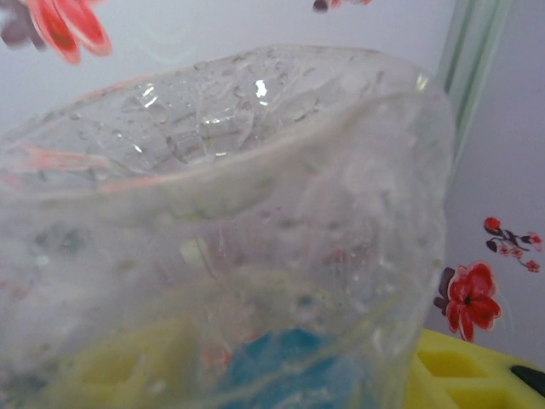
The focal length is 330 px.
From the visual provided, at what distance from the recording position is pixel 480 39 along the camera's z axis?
324 millimetres

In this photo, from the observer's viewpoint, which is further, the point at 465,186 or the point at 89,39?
the point at 465,186

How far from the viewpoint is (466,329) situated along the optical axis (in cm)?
42.0

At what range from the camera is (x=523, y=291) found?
33.9 centimetres

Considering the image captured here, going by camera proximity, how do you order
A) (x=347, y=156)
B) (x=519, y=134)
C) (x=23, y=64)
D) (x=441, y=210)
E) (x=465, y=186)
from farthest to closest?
1. (x=441, y=210)
2. (x=465, y=186)
3. (x=519, y=134)
4. (x=23, y=64)
5. (x=347, y=156)

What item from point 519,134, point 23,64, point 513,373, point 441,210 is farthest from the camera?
point 441,210

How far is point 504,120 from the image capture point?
12.91 inches

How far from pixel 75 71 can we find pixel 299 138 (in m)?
0.197

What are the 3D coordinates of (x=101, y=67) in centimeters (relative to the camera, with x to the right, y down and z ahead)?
(-14.2, -11.3, 26.9)

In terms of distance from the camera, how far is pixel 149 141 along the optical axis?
0.199 m

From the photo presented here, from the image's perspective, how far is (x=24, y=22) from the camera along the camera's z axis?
0.241 meters

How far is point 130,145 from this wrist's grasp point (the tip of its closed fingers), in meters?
0.154

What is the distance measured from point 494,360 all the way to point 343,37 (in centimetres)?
31.5

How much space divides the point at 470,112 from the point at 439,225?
14.2 centimetres

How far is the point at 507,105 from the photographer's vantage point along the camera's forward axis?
323mm

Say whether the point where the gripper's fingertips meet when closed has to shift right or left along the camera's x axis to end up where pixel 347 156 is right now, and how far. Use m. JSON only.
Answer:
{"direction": "right", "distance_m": 0.048}

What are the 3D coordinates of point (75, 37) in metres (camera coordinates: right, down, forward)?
(-0.155, -0.130, 0.254)

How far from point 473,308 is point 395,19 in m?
0.343

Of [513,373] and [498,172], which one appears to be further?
[498,172]

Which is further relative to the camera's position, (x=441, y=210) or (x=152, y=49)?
(x=441, y=210)

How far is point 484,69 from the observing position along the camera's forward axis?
0.332m

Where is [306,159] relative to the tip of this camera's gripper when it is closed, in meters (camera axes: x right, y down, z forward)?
(0.018, -0.065, 0.116)

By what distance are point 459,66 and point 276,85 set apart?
0.238 meters

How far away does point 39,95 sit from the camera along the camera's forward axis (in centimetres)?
26.6

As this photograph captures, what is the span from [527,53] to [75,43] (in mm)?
388

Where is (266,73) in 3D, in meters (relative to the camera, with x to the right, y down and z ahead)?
(-0.006, -0.088, 0.221)

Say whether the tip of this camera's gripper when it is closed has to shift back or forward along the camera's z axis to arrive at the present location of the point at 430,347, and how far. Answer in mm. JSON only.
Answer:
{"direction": "back", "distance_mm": 22}
